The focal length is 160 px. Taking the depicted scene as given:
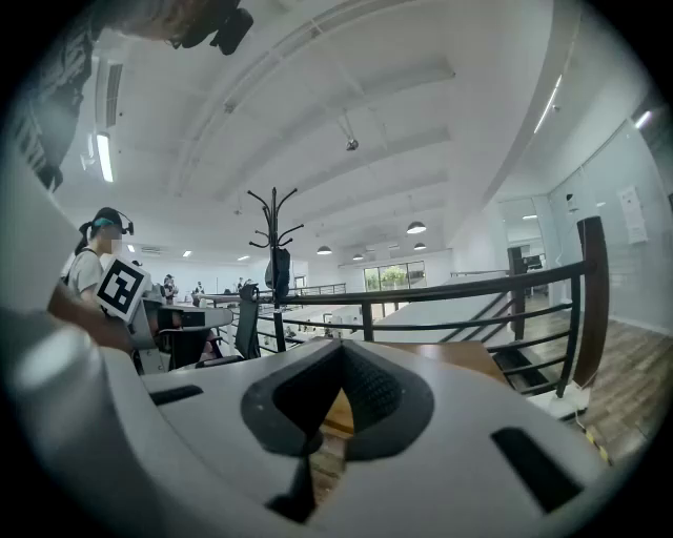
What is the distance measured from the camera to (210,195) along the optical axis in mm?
3819

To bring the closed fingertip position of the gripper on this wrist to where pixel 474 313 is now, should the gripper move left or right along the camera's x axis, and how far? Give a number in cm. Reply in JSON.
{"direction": "right", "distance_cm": 192.9}

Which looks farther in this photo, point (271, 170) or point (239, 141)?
point (271, 170)

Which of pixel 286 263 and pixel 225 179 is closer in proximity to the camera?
pixel 286 263

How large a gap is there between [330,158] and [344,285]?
183.65 inches

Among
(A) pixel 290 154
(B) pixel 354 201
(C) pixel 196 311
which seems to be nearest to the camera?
(C) pixel 196 311

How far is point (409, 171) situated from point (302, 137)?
282.2 cm

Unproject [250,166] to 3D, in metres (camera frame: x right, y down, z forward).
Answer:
(-2.107, -2.431, 3.210)

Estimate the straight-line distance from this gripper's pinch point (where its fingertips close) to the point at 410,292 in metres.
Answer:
0.976

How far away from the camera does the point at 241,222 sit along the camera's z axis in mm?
5022

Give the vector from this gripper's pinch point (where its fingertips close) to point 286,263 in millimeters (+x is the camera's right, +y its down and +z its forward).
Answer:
(-300, -71, 826)

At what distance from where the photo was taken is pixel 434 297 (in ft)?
2.890

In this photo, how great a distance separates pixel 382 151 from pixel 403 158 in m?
0.578

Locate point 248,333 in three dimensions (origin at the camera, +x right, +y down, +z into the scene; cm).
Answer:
(-80.1, 61.1, 126.2)

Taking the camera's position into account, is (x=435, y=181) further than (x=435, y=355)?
Yes

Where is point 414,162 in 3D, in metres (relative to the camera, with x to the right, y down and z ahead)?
(1.937, -2.602, 3.322)

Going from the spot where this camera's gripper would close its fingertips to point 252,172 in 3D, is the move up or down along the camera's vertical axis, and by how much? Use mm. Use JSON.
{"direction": "up", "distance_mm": 2434}

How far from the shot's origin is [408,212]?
206.95 inches

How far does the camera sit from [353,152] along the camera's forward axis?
10.396ft

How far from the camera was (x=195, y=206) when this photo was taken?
378.2cm

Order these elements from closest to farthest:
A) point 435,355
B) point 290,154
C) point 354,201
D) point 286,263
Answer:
point 435,355 < point 286,263 < point 290,154 < point 354,201

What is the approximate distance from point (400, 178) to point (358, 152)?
4.871ft

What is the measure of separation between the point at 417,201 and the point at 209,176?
6179 mm

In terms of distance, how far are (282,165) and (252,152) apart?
29.80 inches

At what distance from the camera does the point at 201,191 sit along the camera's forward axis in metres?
3.501

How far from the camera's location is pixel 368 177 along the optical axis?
396.8 cm

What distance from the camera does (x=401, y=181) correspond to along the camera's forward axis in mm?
4045
